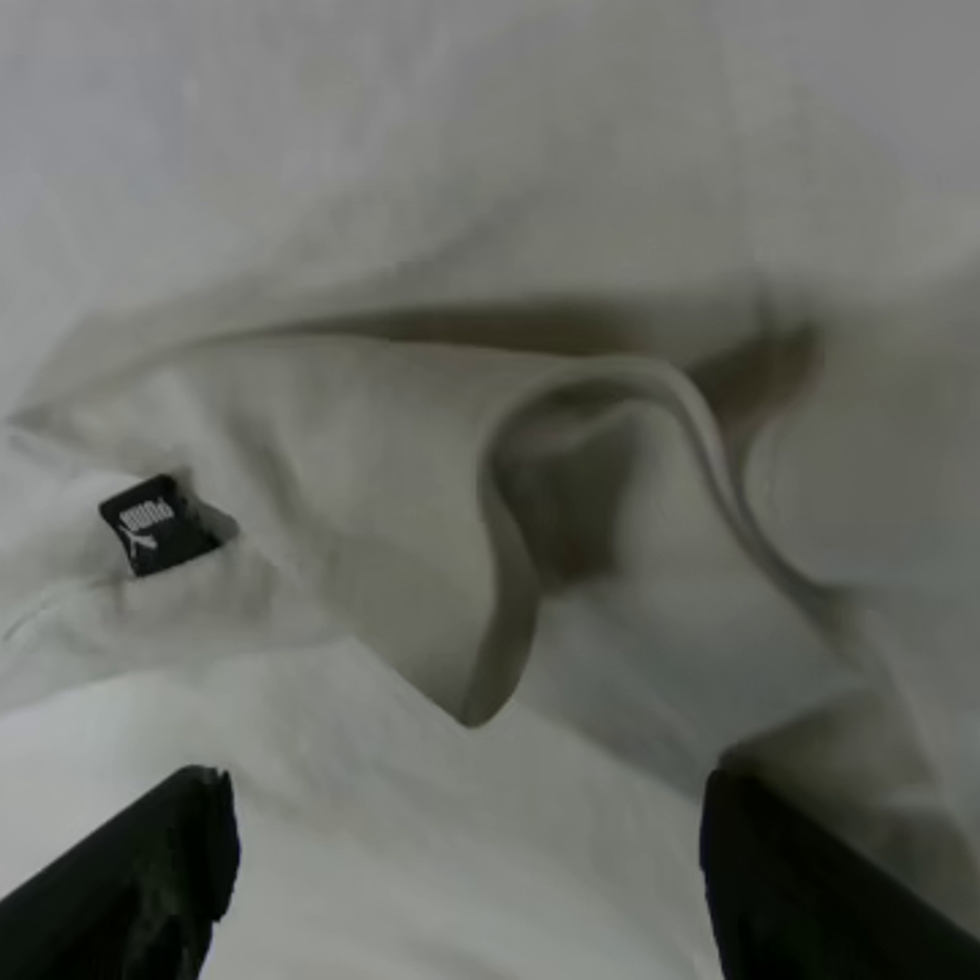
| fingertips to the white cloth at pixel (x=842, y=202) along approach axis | 0.8 centimetres |
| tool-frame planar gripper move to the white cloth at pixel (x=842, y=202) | 3.2 centimetres right / 6.2 centimetres up |
